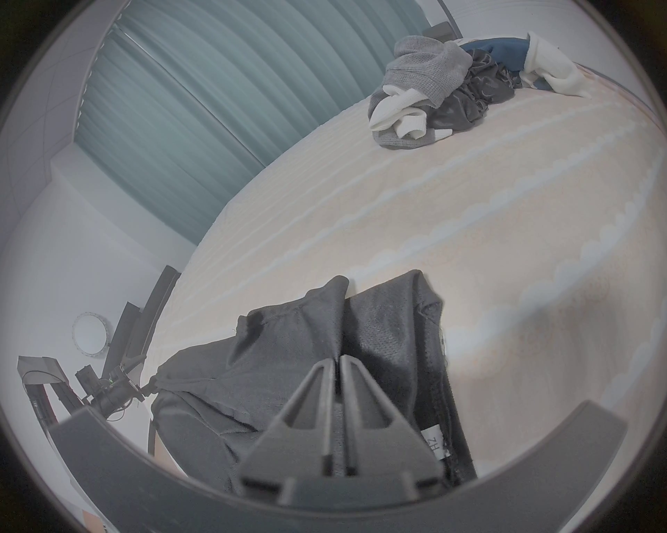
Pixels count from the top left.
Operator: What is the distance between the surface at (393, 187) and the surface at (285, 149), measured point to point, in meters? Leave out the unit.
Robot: 1.497
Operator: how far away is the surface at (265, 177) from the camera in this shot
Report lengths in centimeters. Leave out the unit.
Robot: 79.0
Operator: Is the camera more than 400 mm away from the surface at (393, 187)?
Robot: no
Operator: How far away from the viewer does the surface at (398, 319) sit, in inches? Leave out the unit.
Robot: 3.7
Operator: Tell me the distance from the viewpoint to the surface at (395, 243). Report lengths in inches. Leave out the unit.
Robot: 5.7
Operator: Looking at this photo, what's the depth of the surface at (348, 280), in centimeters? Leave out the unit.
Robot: 15.0
